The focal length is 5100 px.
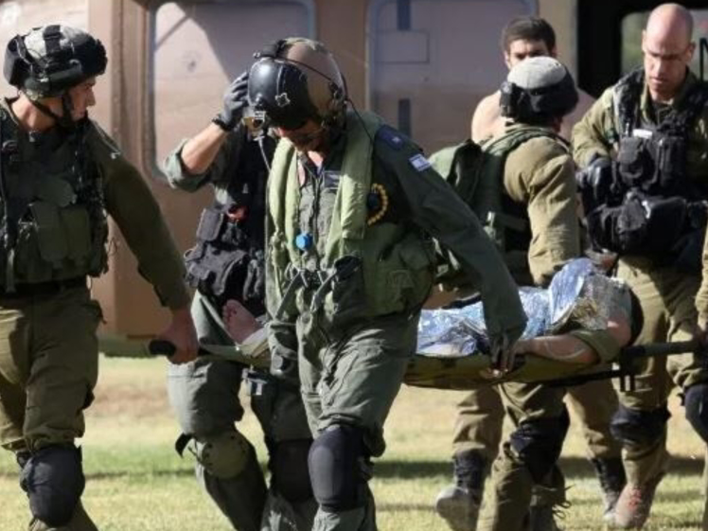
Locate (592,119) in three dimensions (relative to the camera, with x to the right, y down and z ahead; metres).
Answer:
(1.00, -0.61, 21.31)

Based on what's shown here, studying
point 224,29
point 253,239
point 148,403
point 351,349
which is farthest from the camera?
point 148,403

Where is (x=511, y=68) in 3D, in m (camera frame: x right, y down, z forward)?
(0.64, -0.80, 20.73)

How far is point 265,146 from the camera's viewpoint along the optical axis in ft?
60.1

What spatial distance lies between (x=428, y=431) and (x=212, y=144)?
15.1 meters

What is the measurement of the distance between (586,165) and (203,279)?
2955mm

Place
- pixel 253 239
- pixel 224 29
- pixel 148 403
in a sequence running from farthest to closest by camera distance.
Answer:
pixel 148 403
pixel 224 29
pixel 253 239

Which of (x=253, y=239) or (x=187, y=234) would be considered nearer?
(x=253, y=239)

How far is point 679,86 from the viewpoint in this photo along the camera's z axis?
68.0 ft

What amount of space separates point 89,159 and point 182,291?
67 centimetres

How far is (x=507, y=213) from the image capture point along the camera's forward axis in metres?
19.0

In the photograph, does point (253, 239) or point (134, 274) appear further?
point (134, 274)

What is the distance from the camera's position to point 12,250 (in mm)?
16600

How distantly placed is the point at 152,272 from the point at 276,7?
356 inches

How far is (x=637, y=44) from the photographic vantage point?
34.1m

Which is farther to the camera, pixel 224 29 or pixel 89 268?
pixel 224 29

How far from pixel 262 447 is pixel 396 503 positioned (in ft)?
21.3

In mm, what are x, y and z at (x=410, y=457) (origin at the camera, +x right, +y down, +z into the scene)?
(321, 1095, 29030)

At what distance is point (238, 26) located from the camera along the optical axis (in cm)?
2638

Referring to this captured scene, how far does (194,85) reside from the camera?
2649cm

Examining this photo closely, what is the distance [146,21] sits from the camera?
2643cm

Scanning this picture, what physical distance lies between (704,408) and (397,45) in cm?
809

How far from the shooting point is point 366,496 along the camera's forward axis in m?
15.5
